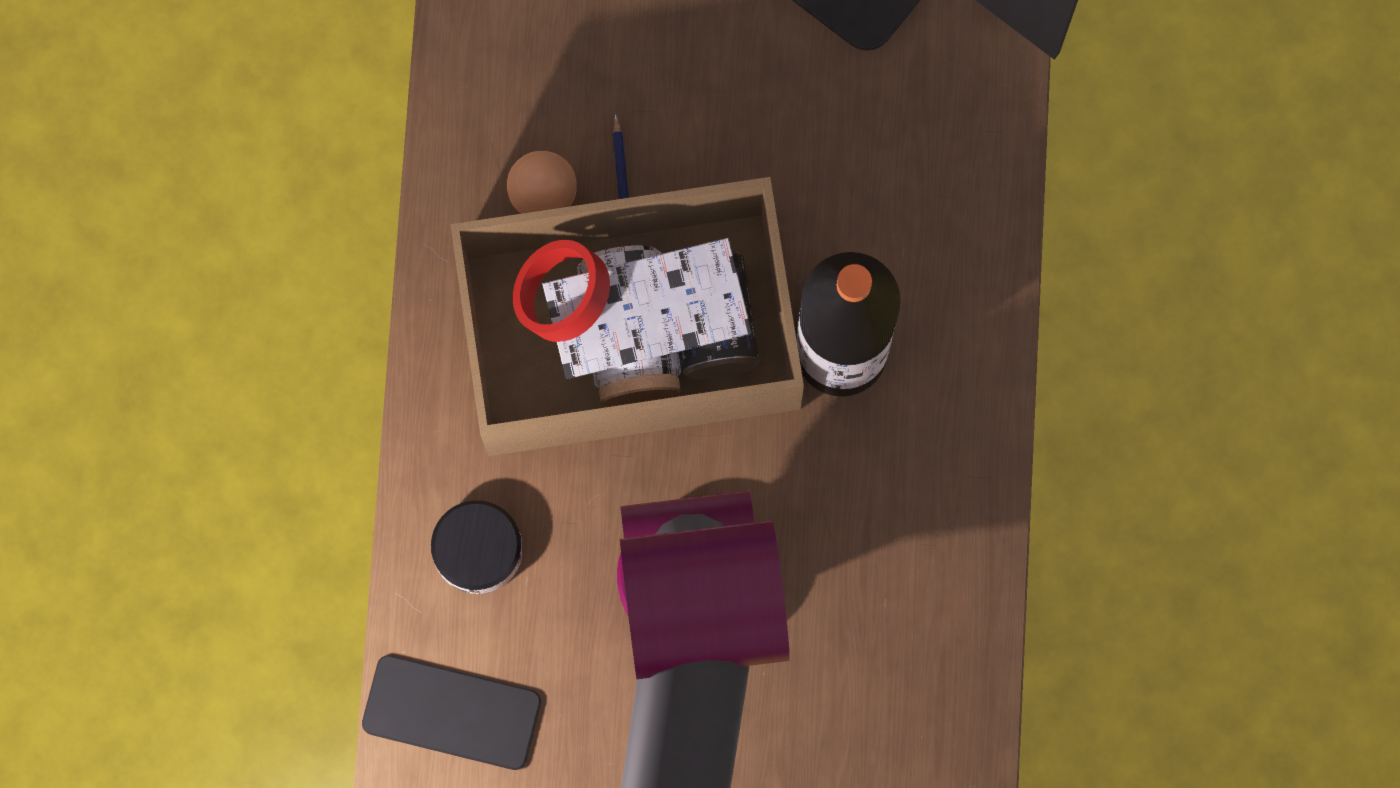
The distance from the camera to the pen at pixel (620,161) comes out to 3.37 meters.
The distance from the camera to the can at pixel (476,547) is 3.27 meters.
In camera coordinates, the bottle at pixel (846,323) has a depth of 3.08 meters.
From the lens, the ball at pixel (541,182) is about 3.31 meters away.
